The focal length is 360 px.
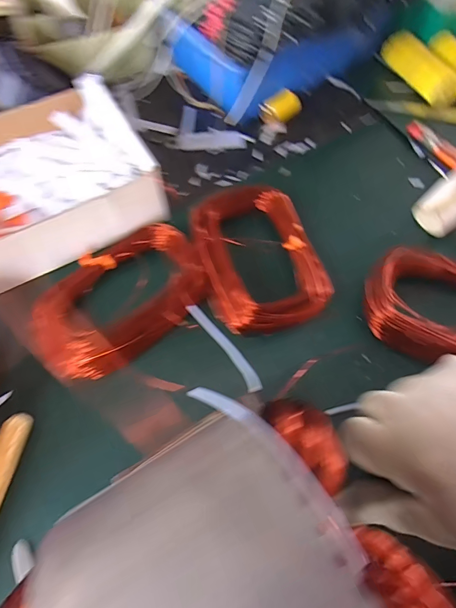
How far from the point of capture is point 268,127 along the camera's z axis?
51.6 centimetres

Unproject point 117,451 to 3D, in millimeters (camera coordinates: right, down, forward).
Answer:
(-107, 142, 348)

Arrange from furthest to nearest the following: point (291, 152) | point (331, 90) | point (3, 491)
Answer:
point (331, 90) → point (291, 152) → point (3, 491)

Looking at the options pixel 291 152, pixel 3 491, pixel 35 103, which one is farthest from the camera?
pixel 291 152

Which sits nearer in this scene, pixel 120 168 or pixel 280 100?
pixel 120 168

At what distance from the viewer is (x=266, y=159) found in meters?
0.50

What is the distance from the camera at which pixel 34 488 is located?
0.32 m

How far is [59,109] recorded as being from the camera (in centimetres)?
44.3

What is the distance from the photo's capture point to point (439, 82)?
512 mm

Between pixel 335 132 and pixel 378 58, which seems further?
pixel 378 58

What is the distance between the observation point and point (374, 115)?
1.690ft

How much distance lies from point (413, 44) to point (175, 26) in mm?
345

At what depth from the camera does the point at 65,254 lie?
0.40 m

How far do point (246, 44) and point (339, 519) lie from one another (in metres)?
0.50

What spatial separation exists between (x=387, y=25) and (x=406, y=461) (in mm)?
627

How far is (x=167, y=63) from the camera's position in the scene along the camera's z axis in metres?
0.52

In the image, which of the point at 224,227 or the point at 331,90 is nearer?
the point at 224,227

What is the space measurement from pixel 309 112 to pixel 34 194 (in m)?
0.39

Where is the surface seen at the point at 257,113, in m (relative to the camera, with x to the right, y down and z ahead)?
(0.041, -0.269, 0.510)

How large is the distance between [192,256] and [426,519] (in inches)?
11.55

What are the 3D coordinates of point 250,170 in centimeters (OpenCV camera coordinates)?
(3.1, -17.9, 48.4)

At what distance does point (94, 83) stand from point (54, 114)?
0.205ft

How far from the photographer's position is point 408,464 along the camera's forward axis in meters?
0.18
